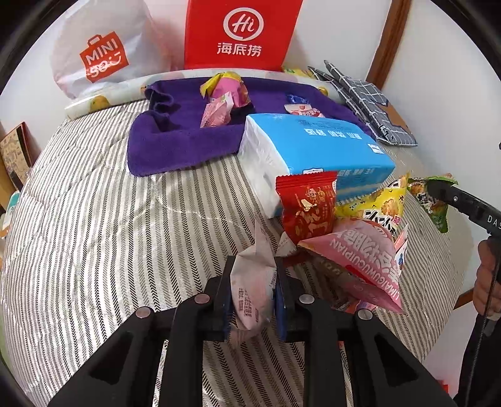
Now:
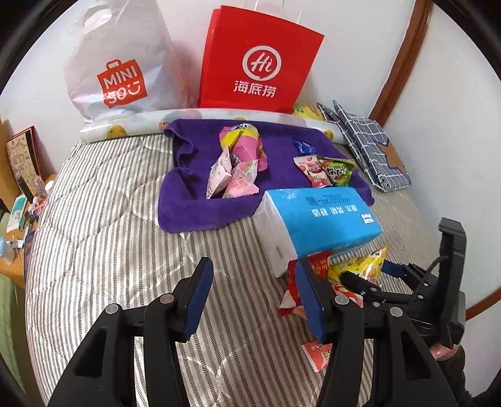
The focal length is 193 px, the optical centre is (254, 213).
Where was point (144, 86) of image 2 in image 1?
[124, 55]
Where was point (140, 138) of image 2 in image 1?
[123, 106]
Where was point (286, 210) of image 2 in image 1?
[272, 127]
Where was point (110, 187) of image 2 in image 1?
[87, 148]
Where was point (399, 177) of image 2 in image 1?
[403, 134]
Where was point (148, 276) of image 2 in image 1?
[109, 224]
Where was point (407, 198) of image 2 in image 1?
[415, 157]
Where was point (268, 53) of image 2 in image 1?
[249, 14]
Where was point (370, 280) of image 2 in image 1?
[392, 219]
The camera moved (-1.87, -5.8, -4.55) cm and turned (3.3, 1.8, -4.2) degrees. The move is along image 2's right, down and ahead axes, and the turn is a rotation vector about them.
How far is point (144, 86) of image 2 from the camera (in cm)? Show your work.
Match in image 1: (124, 55)
Lens distortion: too large to triangulate
Estimated depth: about 25.0 cm
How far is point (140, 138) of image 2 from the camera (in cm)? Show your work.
Match in image 1: (123, 106)
Lens distortion: too large to triangulate
Estimated depth: about 31.0 cm
